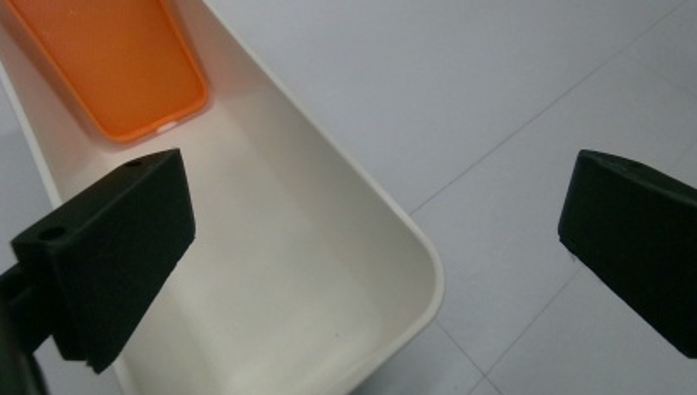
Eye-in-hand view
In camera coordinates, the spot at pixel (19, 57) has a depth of 19.6 cm.
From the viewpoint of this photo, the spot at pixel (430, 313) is 11.4 cm away.
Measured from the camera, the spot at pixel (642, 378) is 19.7 cm away.
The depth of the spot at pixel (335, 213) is 18.8 cm.
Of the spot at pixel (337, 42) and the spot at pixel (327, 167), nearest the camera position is the spot at pixel (327, 167).
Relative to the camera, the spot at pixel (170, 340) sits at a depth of 19.3 cm.
